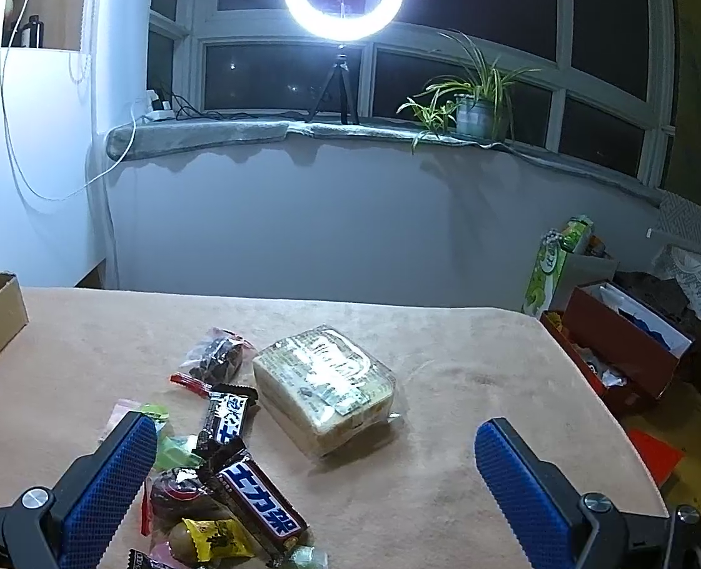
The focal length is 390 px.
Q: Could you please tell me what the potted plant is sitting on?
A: The windowsill
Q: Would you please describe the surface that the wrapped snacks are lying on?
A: They are lying on a table covered with a beige or tan cloth.
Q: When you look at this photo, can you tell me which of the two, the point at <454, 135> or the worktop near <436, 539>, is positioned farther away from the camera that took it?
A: point at <454, 135>
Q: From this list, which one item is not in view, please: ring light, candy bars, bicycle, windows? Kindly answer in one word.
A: Bicycle
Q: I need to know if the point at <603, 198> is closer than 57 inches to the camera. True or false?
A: true
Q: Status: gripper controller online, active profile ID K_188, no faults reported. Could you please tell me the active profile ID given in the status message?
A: K_188
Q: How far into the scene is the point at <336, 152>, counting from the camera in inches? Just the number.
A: 31.3
